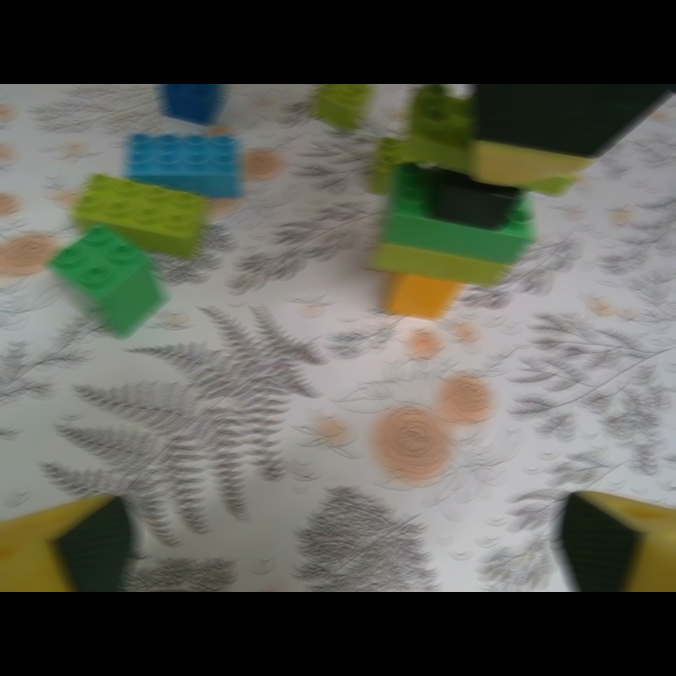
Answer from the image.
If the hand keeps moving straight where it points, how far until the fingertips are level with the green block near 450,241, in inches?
4.8
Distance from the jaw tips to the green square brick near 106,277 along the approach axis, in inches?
4.7
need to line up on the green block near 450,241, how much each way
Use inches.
1.9 to the right, then 1.3 up
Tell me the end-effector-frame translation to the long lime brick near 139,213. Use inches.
4.2 to the left, then 1.5 up, then 6.7 forward
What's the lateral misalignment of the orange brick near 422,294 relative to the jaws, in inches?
1.7 to the right
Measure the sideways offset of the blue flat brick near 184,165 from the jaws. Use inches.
3.6 to the left
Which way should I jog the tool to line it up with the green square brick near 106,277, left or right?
left
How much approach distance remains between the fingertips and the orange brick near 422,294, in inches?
6.0
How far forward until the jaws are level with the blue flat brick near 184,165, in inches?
8.1
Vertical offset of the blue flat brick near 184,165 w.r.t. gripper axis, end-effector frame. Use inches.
2.4 up
